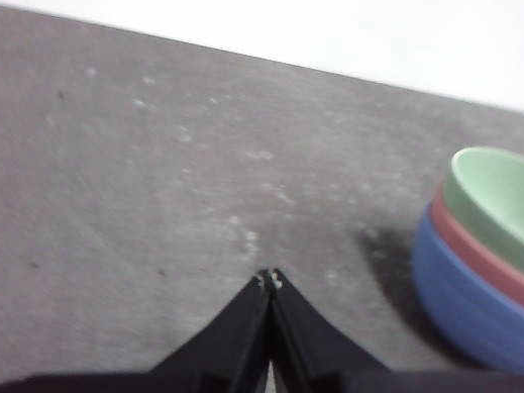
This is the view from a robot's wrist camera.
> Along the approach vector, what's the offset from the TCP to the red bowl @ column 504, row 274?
~10.5 cm.
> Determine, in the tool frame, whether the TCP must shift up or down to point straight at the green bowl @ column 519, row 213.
Down.
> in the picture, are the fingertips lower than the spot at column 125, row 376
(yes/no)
No.
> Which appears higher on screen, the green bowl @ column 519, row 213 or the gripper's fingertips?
The green bowl @ column 519, row 213.
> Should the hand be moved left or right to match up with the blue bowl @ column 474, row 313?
Right.
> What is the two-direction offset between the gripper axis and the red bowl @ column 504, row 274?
Right 12.8 cm, down 5.9 cm.
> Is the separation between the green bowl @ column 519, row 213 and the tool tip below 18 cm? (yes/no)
No.
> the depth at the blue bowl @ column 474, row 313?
~27.1 cm.
